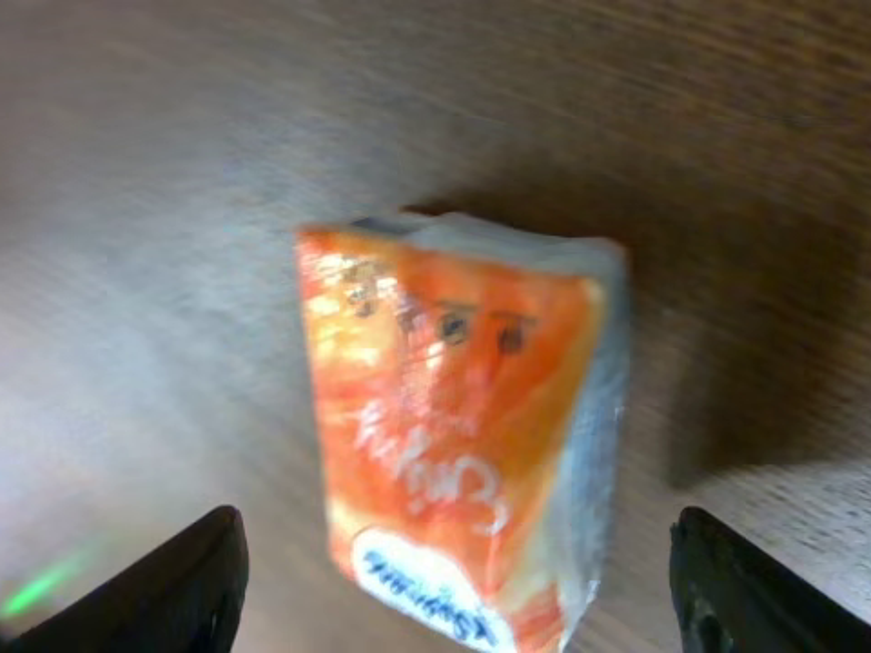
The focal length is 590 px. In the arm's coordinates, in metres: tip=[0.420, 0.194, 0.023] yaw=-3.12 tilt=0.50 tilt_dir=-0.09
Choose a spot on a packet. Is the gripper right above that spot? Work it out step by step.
Packet: pixel (465, 311)
Going straight down, the gripper lands at: (452, 535)
Gap right in the picture ≈ 0.001 m
Gap up in the picture ≈ 0.039 m
Picture right, in the arm's axes = (cos(yaw), sin(yaw)) = (cos(-3.12), sin(-3.12)) = (-1.000, -0.022)
Picture up, in the arm's axes = (-sin(yaw), cos(yaw)) = (0.022, -1.000)
Move = gap right · picture right + gap up · picture up = 0.001 · (-1.000, -0.022) + 0.039 · (0.022, -1.000) = (0.000, -0.039) m
Target = tip + move = (0.420, 0.194) + (0.000, -0.039) = (0.420, 0.155) m
Distance to move = √(0.000² + (-0.039)²) = 0.039 m
Lined up (within 0.02 m)? 0.039 ≥ 0.02, so no
